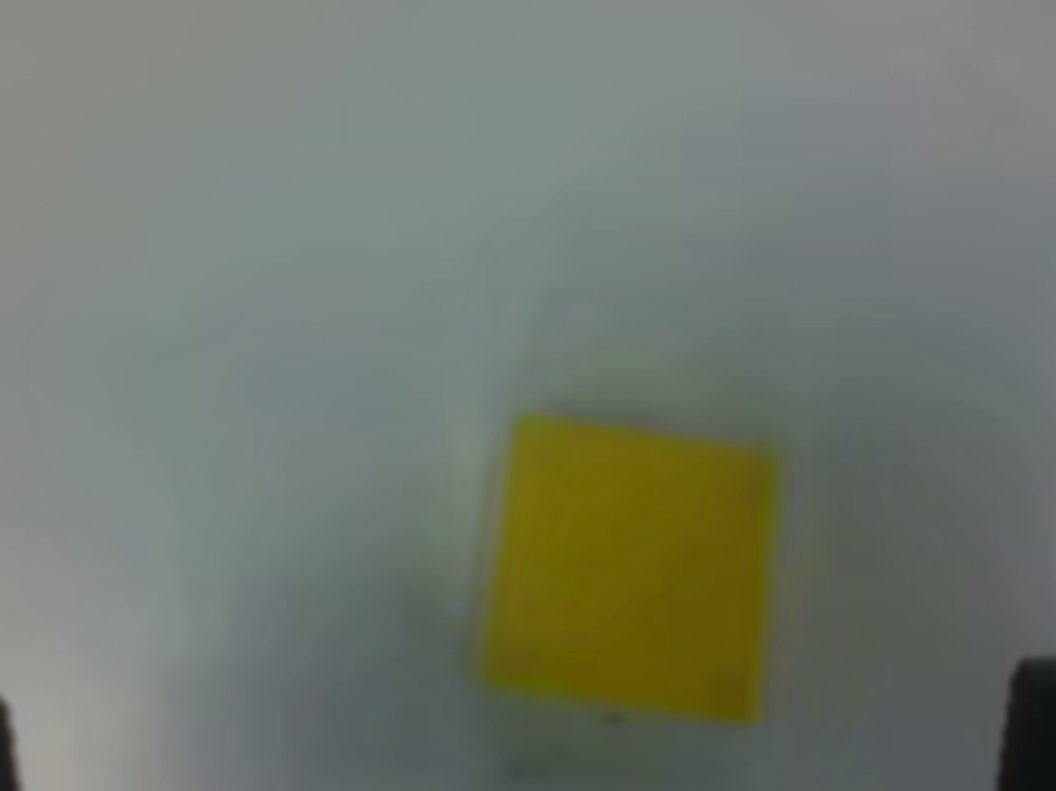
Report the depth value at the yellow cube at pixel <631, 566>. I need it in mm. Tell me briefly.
The estimated depth of the yellow cube at pixel <631, 566> from the camera is 201 mm.

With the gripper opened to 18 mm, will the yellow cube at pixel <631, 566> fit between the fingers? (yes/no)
No

